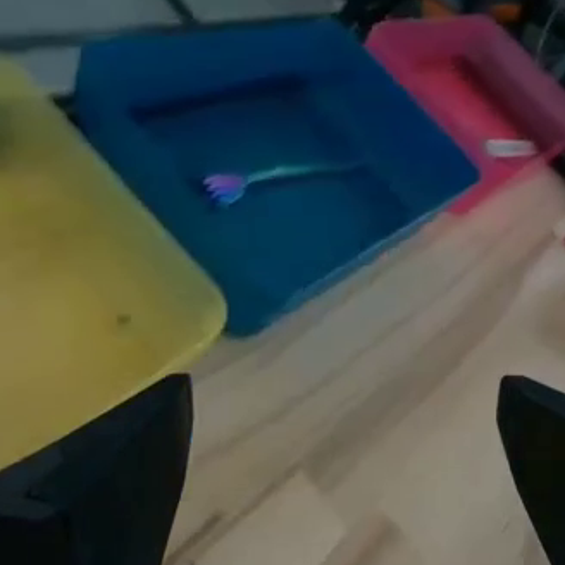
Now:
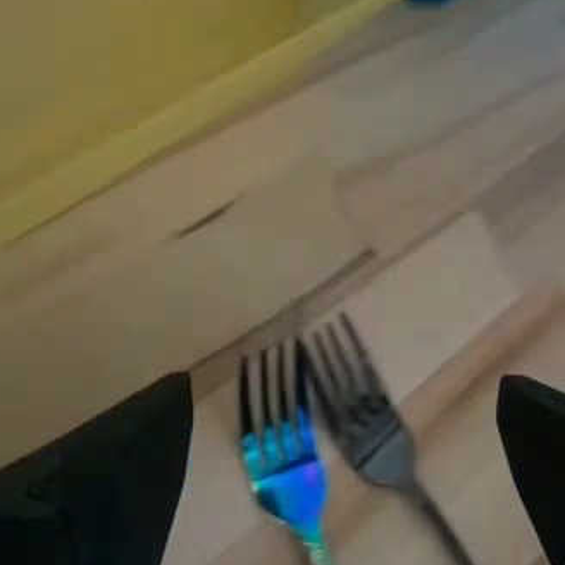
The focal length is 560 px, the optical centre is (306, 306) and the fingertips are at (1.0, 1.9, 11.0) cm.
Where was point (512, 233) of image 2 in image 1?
[332, 482]
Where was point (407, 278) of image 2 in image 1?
[251, 529]
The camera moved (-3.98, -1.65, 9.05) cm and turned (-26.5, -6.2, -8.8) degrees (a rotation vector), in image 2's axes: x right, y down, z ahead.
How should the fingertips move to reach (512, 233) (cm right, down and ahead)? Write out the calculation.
In image 1: (332, 482)
Lens distortion: small
Corrected for the turn = (332, 482) rotated by (26.5, 6.2, 8.8) degrees = (385, 224)
Shift in x = 385 - 512 = -127 px
Pixels from centre = 385 - 306 = 79 px
Depth = (focal length * move right - pixels from centre * move ahead) / shift = (560 * (-3.98) - 79 * 9.05) / (-127) = (-2228.8 - 714.95) / (-127) = -2943.75 / (-127) = 23.2 cm
Right of the camera = (x - centre x) * depth / focal length = (512 - 306) * 23.2 / 560 = 8.5 cm
Down from the camera = (y - centre y) * depth / focal length = (233 - 306) * 23.2 / 560 = -3.0 cm
From the fingertips = (right, down, depth) - fingertips = (8.5, -3.0, 23.2) - (1.0, 1.9, 11.0) = (7.5, -4.9, 12.2) cm
Between the fingers? no
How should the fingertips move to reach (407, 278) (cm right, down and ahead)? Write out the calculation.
In image 1: (251, 529)
Lens distortion: small
Corrected for the turn = (251, 529) rotated by (26.5, 6.2, 8.8) degrees = (302, 254)
Shift in x = 302 - 407 = -105 px
Pixels from centre = 302 - 306 = -4 px
Depth = (focal length * move right - pixels from centre * move ahead) / shift = (560 * (-3.98) - (-4) * 9.05) / (-105) = (-2228.8 - (-36.2)) / (-105) = -2192.6 / (-105) = 20.9 cm
Right of the camera = (x - centre x) * depth / focal length = (407 - 306) * 20.9 / 560 = 3.8 cm
Down from the camera = (y - centre y) * depth / focal length = (278 - 306) * 20.9 / 560 = -1.0 cm
From the fingertips = (right, down, depth) - fingertips = (3.8, -1.0, 20.9) - (1.0, 1.9, 11.0) = (2.8, -2.9, 9.9) cm
Between the fingers? no
